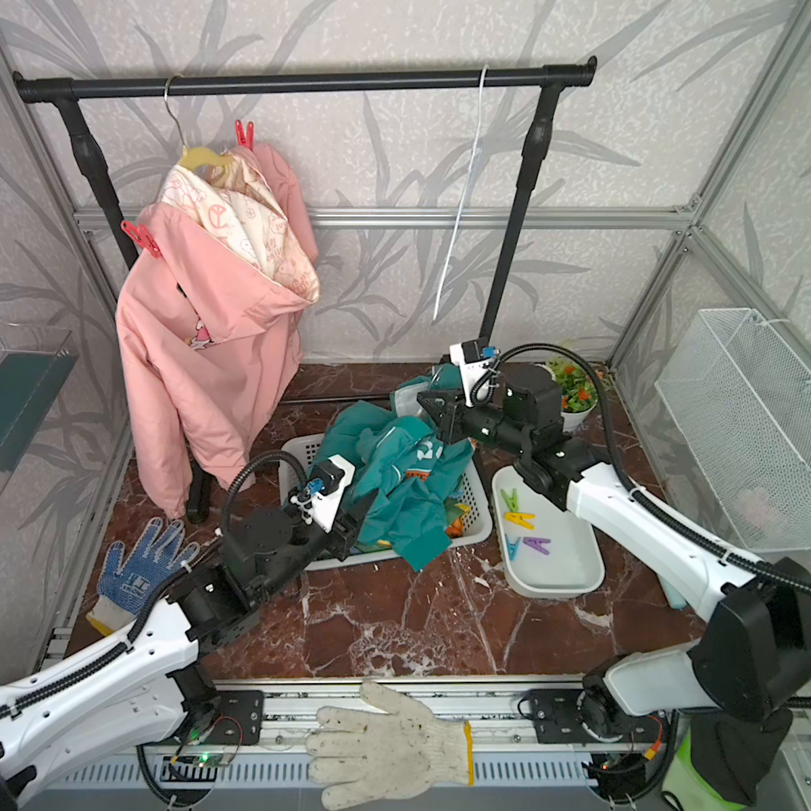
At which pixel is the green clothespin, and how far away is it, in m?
(513, 507), 0.967 m
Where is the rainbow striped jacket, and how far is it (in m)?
(455, 511), 0.880 m
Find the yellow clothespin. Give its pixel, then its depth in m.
(513, 516), 0.951 m
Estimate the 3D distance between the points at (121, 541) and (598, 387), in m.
0.856
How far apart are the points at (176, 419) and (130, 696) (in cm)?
35.3
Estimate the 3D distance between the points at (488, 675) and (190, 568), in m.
0.514
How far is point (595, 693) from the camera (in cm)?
66.4
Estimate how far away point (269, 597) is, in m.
0.578
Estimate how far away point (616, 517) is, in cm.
52.7
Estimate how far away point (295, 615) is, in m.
0.851
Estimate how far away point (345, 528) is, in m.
0.630
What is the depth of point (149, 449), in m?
0.706
